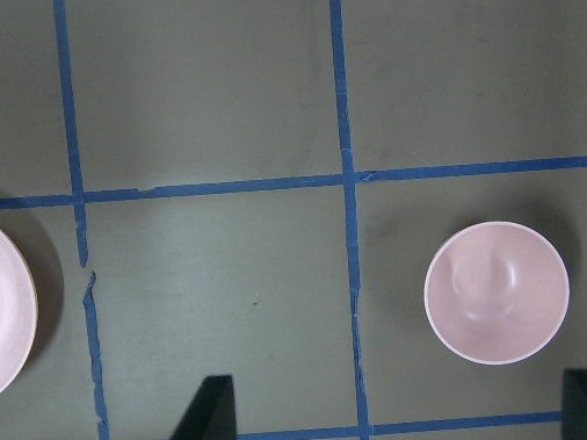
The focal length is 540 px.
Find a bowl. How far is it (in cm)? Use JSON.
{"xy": [498, 279], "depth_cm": 48.1}
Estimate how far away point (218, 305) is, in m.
0.489
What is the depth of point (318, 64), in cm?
47.1
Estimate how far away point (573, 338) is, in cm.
49.6
